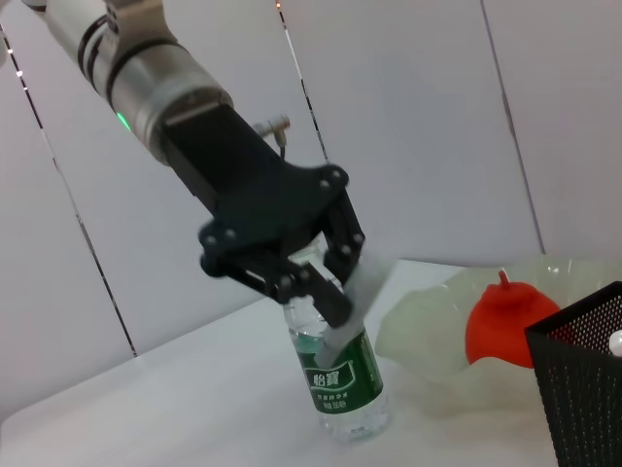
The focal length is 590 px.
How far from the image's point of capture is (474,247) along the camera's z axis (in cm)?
77.9

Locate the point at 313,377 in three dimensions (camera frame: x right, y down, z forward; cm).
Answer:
(-0.3, 11.1, 46.0)

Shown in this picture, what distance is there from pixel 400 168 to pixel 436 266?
0.148 meters

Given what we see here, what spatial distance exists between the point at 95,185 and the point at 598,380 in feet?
2.428

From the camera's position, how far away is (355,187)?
0.963 m

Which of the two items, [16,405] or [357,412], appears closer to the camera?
[357,412]

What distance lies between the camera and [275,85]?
954 mm

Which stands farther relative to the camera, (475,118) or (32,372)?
(32,372)

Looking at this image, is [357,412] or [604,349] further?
[357,412]

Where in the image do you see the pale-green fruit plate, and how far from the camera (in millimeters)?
(428,332), 555 millimeters

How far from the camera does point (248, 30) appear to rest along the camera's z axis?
0.930 metres

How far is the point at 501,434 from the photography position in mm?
420

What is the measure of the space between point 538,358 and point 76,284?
704mm

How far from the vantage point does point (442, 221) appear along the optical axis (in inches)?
31.96

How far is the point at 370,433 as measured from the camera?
1.531 ft

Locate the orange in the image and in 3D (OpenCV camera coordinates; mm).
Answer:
(505, 322), at (150, 70, 472)

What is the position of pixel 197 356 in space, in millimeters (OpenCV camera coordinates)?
(-159, 161, 784)

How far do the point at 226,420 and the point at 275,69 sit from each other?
584 mm

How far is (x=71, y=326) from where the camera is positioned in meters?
0.845
